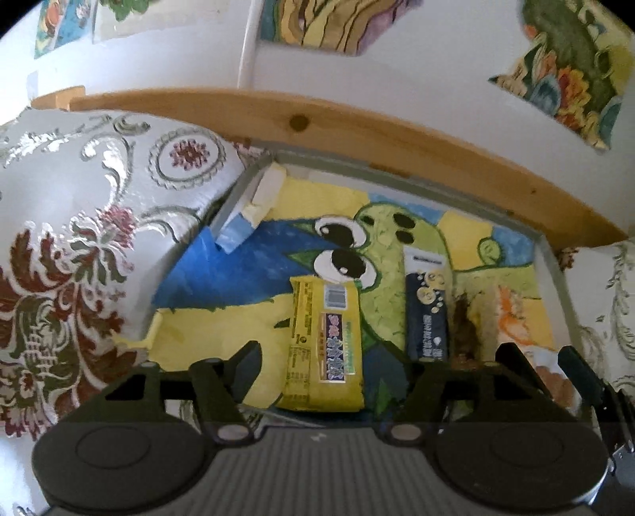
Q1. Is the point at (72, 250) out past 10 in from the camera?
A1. No

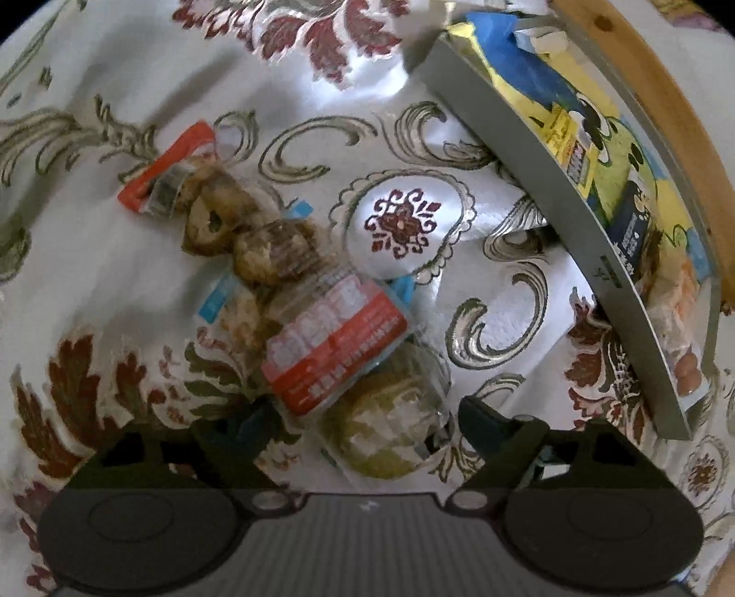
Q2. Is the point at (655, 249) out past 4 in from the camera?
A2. Yes

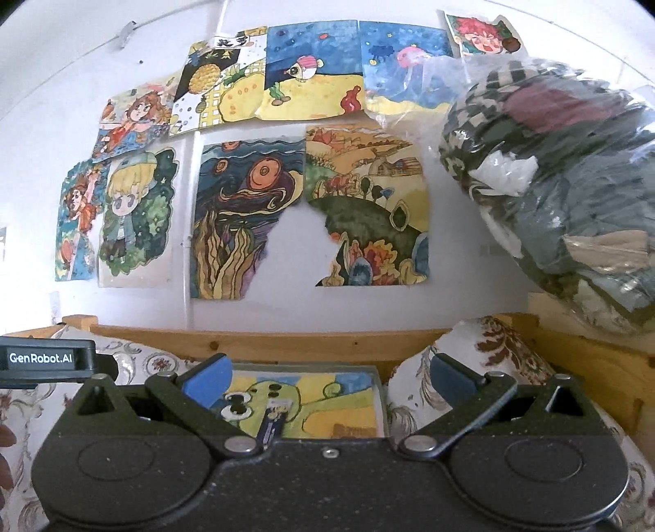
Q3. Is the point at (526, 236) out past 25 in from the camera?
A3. No

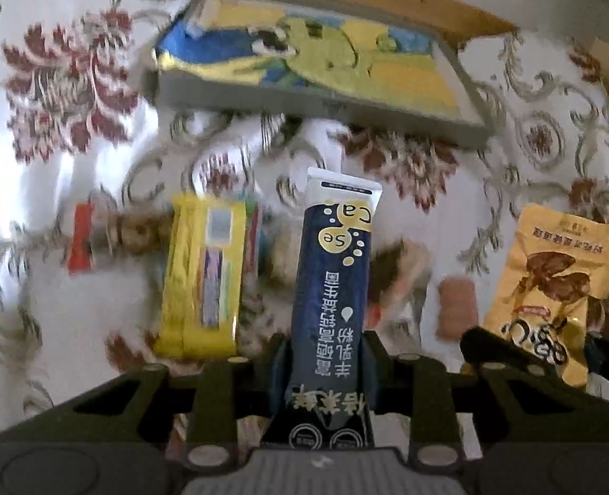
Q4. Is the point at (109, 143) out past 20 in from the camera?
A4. No

